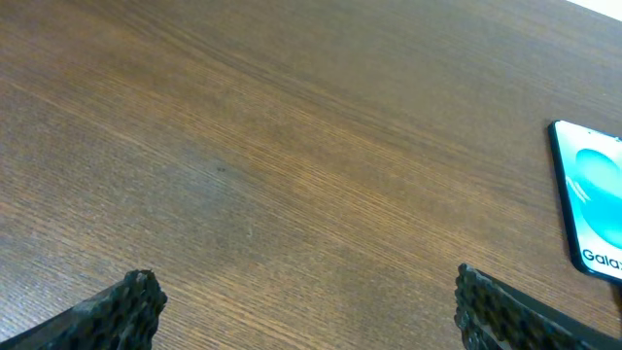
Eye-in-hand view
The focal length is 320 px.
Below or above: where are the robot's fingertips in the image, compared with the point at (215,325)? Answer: Above.
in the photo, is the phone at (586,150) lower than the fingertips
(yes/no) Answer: No.
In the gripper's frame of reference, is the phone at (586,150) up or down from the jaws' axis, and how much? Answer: Down 3.6 cm.
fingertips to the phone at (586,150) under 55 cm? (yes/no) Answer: Yes.
